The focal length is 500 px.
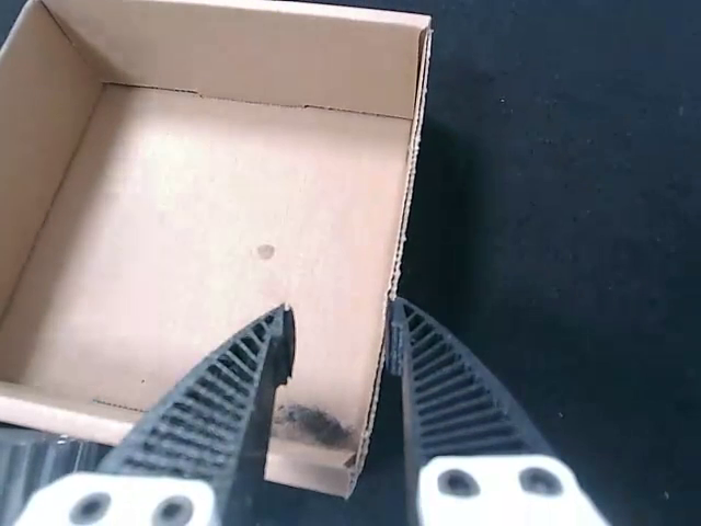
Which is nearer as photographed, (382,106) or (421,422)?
(421,422)

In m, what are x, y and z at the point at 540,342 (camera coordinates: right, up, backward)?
(0.073, -0.032, -0.185)

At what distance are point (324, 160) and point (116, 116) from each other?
0.104 m

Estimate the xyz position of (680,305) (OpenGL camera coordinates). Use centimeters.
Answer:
(12.5, -1.8, -18.5)

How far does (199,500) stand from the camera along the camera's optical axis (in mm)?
74

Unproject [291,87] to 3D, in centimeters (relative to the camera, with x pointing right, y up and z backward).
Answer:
(-2.3, 7.5, -21.9)

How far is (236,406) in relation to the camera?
0.096 metres

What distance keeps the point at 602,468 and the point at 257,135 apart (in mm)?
189

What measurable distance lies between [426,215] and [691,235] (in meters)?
0.103

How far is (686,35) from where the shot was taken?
22.9 centimetres

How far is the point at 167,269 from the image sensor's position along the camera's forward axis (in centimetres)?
20.7

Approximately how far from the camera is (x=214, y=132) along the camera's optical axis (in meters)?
0.230

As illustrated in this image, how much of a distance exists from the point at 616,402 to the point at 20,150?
0.803 feet

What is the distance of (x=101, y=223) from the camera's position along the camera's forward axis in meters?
0.217

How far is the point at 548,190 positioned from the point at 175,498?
0.184 meters

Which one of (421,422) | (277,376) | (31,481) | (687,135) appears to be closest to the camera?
(421,422)

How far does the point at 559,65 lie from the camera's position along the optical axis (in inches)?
9.05

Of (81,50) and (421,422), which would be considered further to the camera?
(81,50)

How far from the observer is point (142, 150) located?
0.230 meters

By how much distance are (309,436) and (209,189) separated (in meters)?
0.113

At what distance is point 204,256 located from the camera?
0.680 feet

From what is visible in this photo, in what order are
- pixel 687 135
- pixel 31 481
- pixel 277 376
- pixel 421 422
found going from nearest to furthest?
pixel 421 422 → pixel 277 376 → pixel 31 481 → pixel 687 135
